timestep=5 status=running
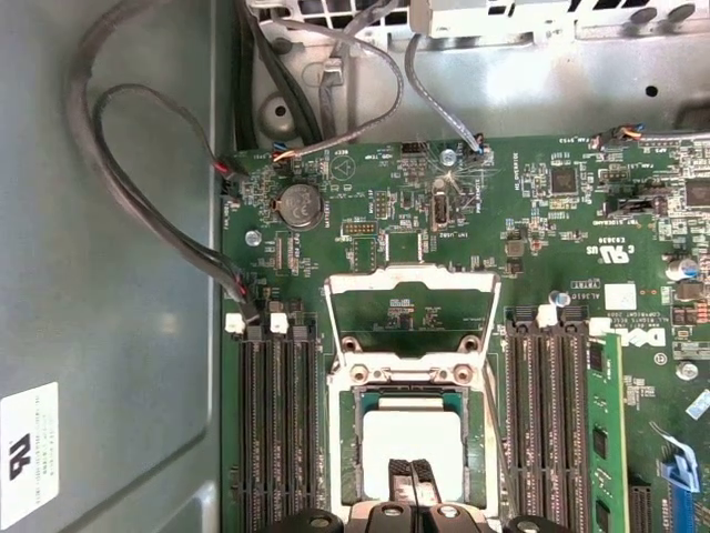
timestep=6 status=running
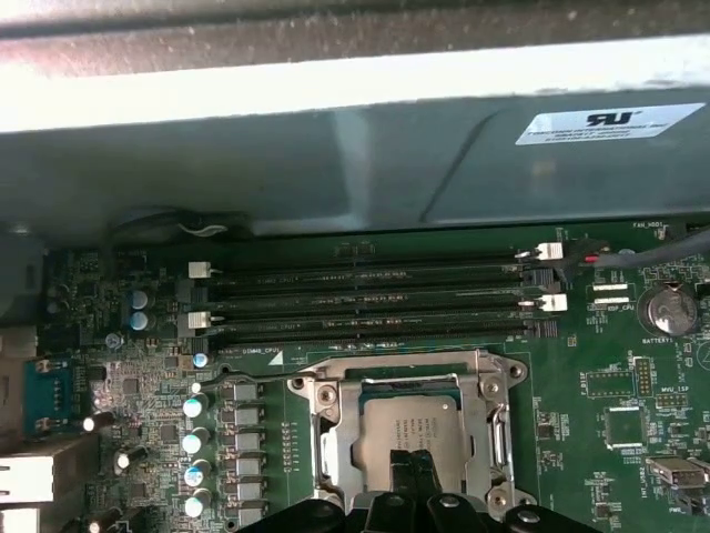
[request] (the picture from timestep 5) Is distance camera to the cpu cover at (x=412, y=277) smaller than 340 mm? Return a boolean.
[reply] true
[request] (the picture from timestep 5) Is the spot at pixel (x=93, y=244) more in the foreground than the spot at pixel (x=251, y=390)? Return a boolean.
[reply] true
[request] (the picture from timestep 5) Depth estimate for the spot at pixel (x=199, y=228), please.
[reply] The depth is 198 mm.
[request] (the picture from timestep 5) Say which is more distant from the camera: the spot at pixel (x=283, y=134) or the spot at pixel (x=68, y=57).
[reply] The spot at pixel (x=283, y=134) lies farther out.
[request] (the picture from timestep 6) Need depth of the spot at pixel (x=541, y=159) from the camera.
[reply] Estimated at 108 mm.
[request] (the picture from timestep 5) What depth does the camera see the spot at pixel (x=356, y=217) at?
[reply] About 210 mm.
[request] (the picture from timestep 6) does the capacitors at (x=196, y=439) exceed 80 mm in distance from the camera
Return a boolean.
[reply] true
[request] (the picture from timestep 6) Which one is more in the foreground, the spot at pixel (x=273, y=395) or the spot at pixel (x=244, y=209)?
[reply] The spot at pixel (x=244, y=209), by the look of it.
